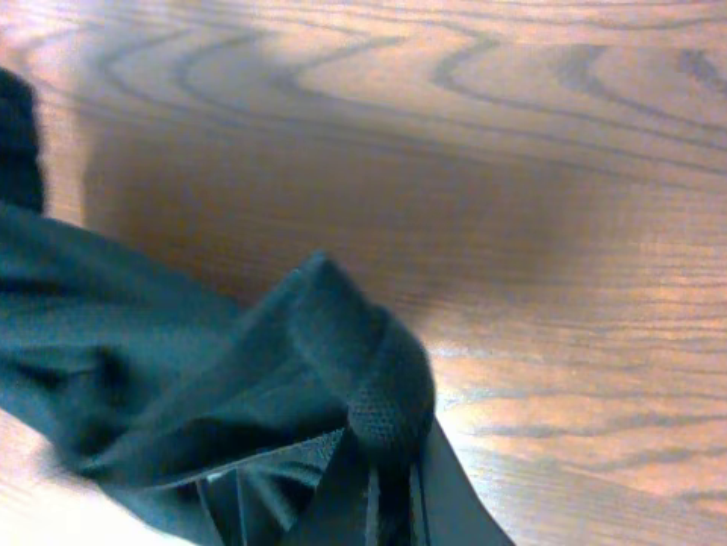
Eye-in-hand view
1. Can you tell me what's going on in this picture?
A dark teal piece of fabric is bunched up at the gripper over a wood-grain surface, with part of the view blurred.
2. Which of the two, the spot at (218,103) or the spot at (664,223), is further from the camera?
the spot at (218,103)
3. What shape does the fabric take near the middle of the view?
It is bunched up into a rounded, folded peak.
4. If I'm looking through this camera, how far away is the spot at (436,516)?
approx. 0.062 meters
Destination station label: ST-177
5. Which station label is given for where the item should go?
ST-177
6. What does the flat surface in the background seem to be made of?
Wood, or a wood-look material
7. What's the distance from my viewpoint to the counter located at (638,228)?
approx. 0.309 meters
